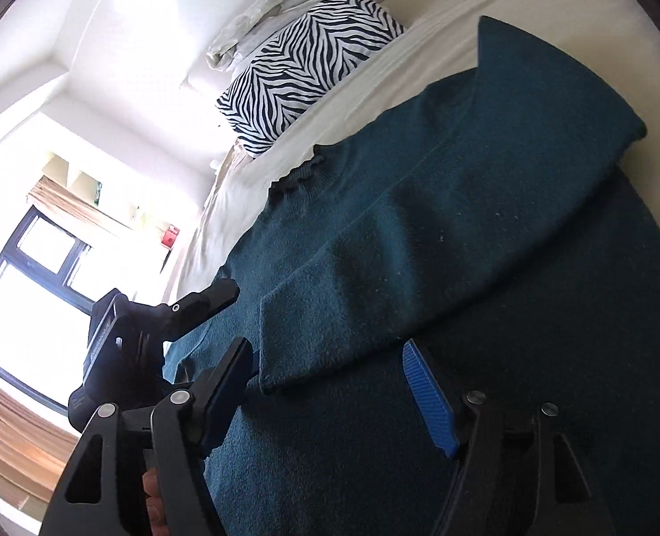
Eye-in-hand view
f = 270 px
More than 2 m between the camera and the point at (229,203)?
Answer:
No
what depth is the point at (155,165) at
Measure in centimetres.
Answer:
Close to 181.7 cm.
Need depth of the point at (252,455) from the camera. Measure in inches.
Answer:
Roughly 7.3 in from the viewpoint.
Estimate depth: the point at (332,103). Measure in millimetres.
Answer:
462 mm.
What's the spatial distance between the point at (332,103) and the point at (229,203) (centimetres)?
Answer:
It's about 43.5 cm.
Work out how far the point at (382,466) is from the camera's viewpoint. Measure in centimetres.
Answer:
About 10.9 cm.
